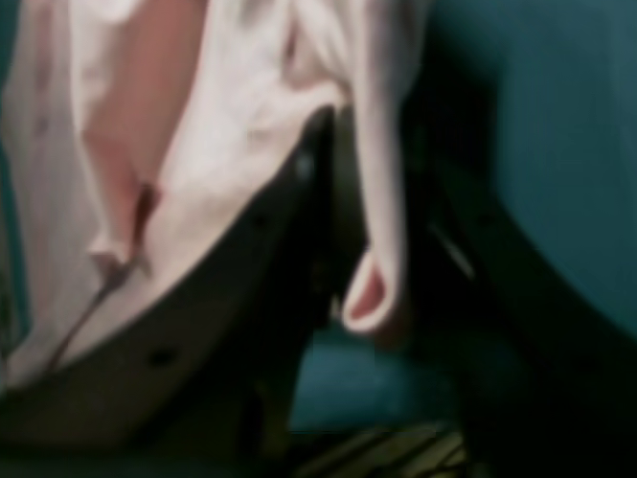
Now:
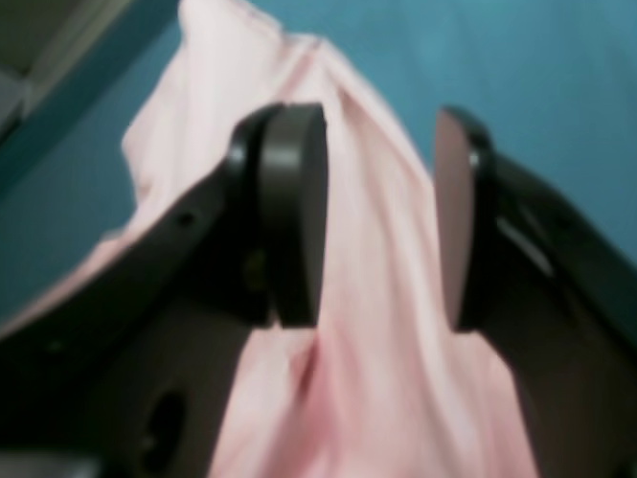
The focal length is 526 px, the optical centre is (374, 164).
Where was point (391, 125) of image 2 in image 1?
out of view
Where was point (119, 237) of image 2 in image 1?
out of view
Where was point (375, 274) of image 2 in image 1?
out of view
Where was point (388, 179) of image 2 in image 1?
out of view
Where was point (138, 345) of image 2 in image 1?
on the gripper
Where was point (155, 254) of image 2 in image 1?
on the gripper
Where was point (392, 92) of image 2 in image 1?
out of view
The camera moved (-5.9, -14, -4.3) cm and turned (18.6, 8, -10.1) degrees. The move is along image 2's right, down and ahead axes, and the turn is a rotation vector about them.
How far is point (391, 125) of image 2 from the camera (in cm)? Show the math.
Match in image 1: out of view, so can't triangulate
Estimated depth ≈ 28.0 cm
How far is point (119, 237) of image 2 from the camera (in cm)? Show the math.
Match in image 1: out of view, so can't triangulate
Estimated depth ≈ 43.5 cm
